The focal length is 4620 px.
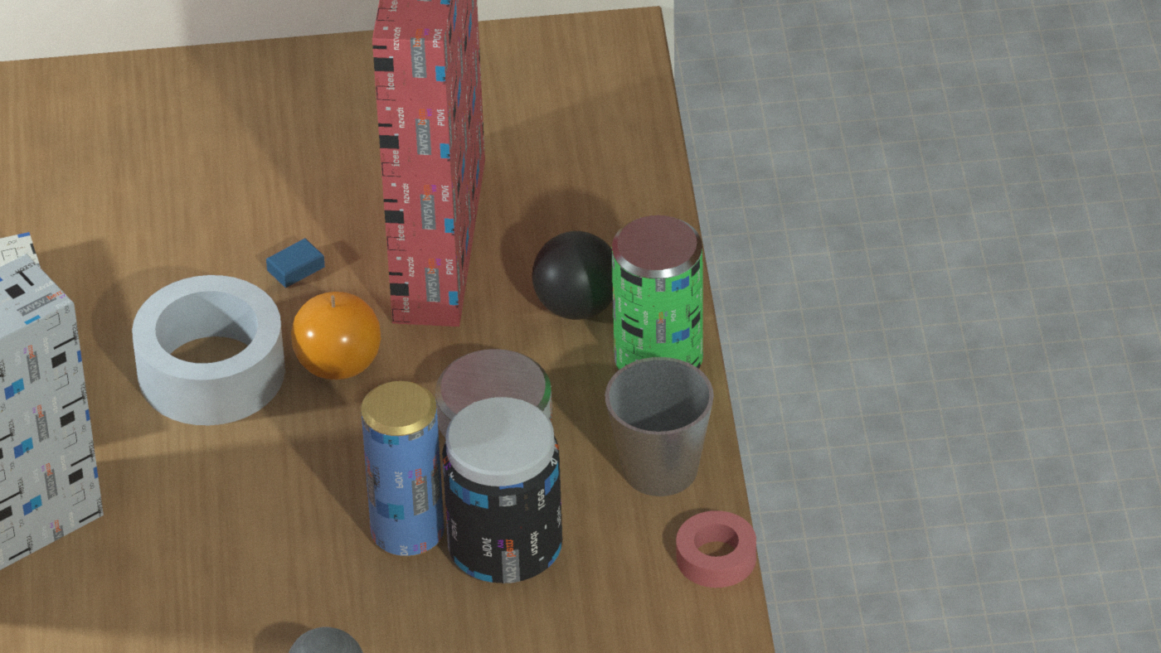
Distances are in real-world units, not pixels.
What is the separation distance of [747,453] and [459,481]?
1.081 metres

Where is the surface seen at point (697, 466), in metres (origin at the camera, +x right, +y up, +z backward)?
(0.085, -0.102, -3.354)

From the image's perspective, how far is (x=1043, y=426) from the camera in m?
4.305

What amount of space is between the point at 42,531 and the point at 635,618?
1.419 feet

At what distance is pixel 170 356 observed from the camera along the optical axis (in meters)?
3.399

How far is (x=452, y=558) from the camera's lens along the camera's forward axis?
330.7 cm

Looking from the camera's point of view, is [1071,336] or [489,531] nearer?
[489,531]

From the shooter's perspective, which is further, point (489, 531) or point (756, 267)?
point (756, 267)

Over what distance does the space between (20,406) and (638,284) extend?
1.509 ft

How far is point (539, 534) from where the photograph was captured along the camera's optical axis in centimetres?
326.7

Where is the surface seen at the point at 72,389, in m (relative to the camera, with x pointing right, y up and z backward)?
(-0.357, -0.044, -3.251)

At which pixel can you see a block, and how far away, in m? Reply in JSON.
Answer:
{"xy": [295, 263], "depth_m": 3.514}

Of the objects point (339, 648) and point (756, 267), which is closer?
point (339, 648)

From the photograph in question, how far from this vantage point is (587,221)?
140.20 inches

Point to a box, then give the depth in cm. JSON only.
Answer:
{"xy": [429, 152], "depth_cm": 335.7}

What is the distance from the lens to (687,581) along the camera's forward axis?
10.812 ft

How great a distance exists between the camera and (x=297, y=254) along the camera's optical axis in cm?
352.0

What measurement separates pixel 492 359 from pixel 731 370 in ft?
3.217

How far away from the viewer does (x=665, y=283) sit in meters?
3.351
